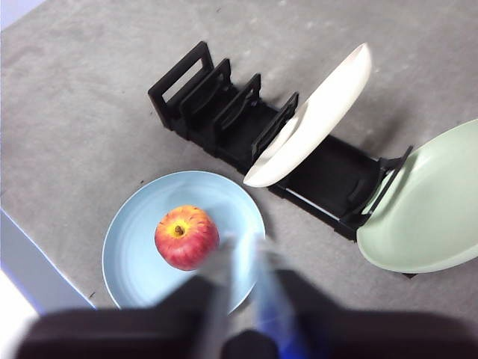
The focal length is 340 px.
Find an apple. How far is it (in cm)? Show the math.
Pixel: (187, 235)
Edges: (164, 258), (207, 215)
Size in pixels = √((207 - 164)² + (258 - 215)²) = 61 px
Physical size ≈ 6.6 cm
Distance = focal length · physical size / size in pixels = 340 · 6.6 / 61 = 36.8 cm
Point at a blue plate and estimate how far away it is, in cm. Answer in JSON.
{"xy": [140, 278], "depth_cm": 41.4}
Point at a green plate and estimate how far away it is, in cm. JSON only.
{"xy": [422, 228], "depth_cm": 35.4}
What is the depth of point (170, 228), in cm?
37.6
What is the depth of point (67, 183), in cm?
49.2
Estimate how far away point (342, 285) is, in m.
0.40
